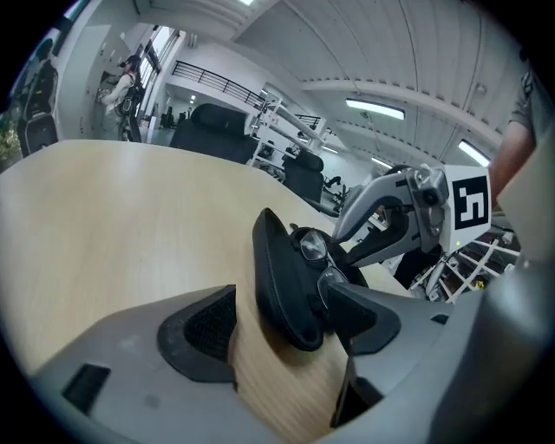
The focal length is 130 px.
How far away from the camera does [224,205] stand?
0.792ft

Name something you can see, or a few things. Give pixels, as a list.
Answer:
- lid (282, 277)

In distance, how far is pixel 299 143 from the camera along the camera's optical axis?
3033mm

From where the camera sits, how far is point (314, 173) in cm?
117.8

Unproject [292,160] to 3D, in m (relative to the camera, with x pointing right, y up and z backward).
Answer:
(0.100, 0.490, -1.001)

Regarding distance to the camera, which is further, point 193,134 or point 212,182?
point 193,134

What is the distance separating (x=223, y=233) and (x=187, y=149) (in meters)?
0.726

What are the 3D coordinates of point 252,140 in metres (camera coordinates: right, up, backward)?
(-0.157, 0.458, -0.669)

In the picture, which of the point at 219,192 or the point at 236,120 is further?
the point at 236,120

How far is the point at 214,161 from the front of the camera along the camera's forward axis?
0.456 m

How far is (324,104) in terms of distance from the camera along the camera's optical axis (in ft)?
9.203

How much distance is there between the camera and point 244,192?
33.3cm

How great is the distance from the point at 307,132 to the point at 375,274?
3.936m

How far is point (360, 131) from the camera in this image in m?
3.069

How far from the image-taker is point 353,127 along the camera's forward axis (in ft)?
10.383

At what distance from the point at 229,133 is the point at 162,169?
54.0 cm

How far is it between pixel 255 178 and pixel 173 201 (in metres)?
0.355

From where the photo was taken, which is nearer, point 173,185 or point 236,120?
point 173,185
